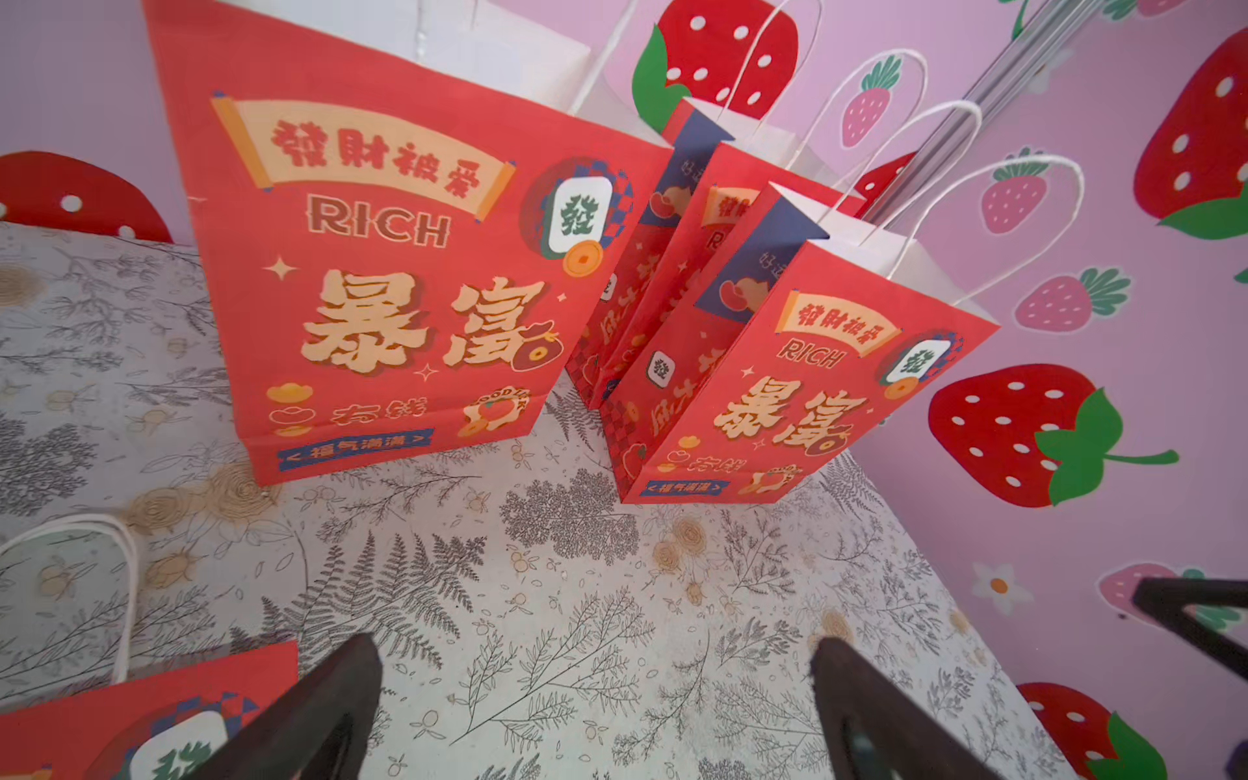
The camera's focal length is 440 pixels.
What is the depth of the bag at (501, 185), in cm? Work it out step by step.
Actual size ≈ 21.2 cm
Opposite edges: (199, 243), (670, 153)
Size in pixels = sqrt((670 - 199)^2 + (243 - 153)^2) = 480 px
Distance = focal length * actual size / size in pixels = 440 * 21.2 / 480 = 19.4 cm
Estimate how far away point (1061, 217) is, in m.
0.518
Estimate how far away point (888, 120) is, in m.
0.573
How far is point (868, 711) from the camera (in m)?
0.081
